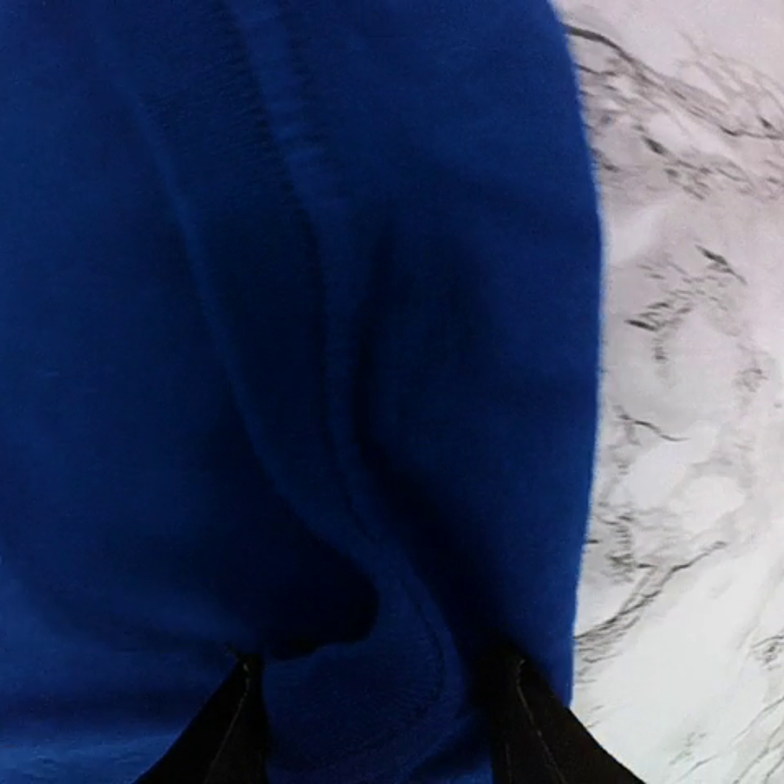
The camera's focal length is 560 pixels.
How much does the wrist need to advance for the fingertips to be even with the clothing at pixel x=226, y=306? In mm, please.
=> 20 millimetres
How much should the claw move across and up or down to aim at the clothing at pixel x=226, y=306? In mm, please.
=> left by 24 millimetres, then up by 63 millimetres
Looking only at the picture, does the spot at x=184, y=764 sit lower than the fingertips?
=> yes
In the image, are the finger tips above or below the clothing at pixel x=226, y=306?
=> below
